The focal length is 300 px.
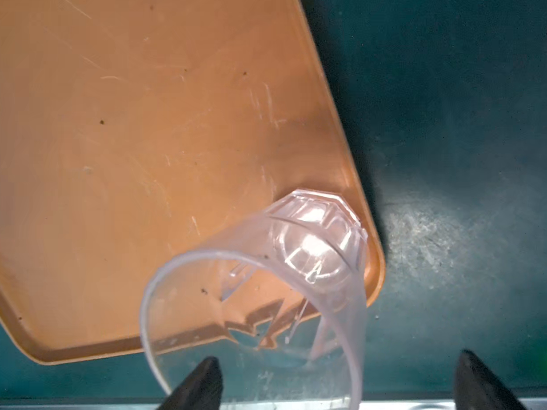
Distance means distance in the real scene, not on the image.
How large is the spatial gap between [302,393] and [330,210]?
0.08m

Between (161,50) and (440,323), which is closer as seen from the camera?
(440,323)

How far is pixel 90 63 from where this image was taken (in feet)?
0.72

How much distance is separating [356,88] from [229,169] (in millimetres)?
91

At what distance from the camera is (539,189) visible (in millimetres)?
125

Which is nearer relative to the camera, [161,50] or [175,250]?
[161,50]

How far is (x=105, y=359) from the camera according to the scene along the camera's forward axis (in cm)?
32.8

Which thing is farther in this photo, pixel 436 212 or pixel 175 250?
pixel 175 250

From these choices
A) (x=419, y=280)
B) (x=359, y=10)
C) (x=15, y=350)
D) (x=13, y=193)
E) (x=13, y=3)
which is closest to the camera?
(x=359, y=10)

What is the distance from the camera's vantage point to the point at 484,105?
0.413 feet

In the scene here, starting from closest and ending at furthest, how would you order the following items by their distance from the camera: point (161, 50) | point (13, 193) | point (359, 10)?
point (359, 10) < point (161, 50) < point (13, 193)

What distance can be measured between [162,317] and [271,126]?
104 mm

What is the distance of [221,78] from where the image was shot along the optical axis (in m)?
0.18

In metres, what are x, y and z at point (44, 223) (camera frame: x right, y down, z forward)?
(-0.186, 0.014, 0.294)

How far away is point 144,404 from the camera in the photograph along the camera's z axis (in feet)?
1.06

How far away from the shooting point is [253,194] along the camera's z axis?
0.19 m

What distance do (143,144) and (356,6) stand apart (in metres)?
0.16

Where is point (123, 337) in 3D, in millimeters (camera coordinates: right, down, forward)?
(-128, 110, 300)

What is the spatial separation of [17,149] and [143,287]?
0.14m

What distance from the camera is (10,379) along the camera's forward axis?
420 mm

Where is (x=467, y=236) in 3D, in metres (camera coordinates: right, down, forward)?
(0.105, 0.016, 0.146)

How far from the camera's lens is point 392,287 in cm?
17.4

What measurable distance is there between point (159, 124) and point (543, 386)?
11.04 inches
